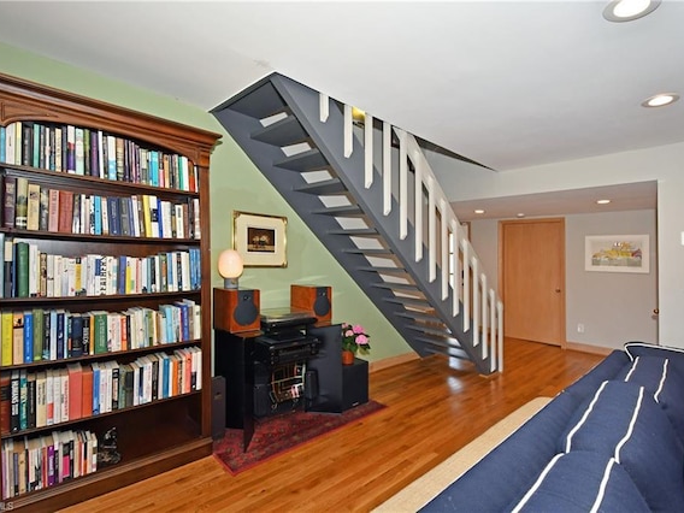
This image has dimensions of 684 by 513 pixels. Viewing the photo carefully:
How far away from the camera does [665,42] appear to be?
1660 mm

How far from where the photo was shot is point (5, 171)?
6.29 feet

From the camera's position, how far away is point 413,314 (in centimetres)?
400

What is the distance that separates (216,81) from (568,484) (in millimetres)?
2534

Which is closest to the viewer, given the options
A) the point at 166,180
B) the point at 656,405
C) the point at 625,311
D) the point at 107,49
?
the point at 656,405

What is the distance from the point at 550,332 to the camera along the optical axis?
5.57 meters

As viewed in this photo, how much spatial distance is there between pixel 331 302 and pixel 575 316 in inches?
157

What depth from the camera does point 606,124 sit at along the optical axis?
2.63 metres

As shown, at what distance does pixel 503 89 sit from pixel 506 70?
9.1 inches

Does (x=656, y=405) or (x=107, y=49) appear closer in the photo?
(x=656, y=405)

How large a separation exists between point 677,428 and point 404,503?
1.25 m

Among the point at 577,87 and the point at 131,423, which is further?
the point at 131,423

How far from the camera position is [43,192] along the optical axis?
1.93 m

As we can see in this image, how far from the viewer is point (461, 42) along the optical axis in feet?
5.59

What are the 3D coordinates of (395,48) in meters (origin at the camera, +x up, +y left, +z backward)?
(0.99, -0.26, -1.77)

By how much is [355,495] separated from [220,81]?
8.30 ft

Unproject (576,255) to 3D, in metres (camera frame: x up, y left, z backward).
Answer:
(0.01, -3.39, -5.34)

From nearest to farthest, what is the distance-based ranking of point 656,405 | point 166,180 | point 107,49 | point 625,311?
1. point 656,405
2. point 107,49
3. point 166,180
4. point 625,311

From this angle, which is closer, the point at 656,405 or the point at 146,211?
the point at 656,405

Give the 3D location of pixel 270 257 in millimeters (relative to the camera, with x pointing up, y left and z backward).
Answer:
(-6, 629, -3286)

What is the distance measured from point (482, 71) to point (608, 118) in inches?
48.4

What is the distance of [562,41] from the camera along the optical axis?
5.47 ft

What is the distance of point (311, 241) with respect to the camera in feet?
11.9
